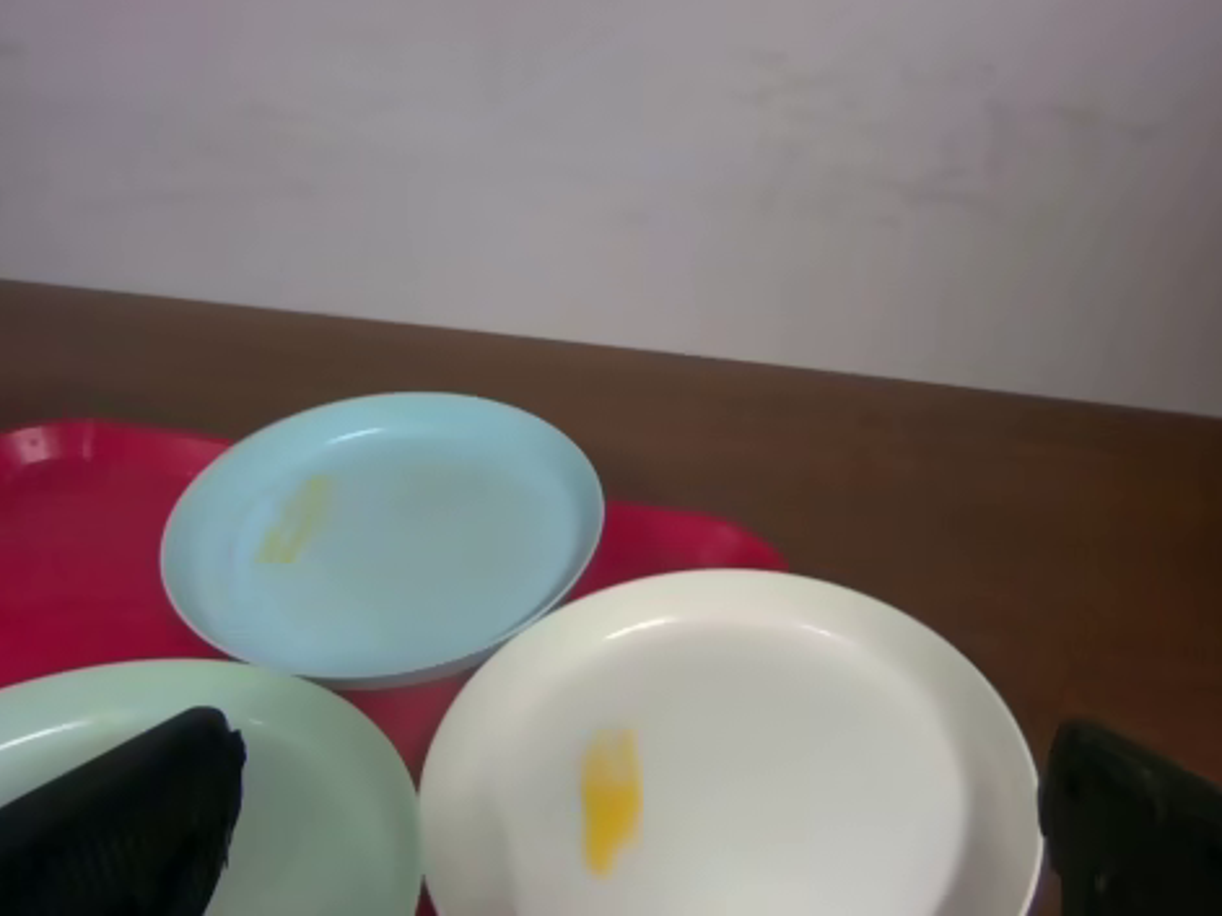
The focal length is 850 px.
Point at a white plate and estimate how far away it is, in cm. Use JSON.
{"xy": [727, 748], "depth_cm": 28.6}
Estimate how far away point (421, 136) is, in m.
0.58
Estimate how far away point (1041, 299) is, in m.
0.58
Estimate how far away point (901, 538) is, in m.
0.44
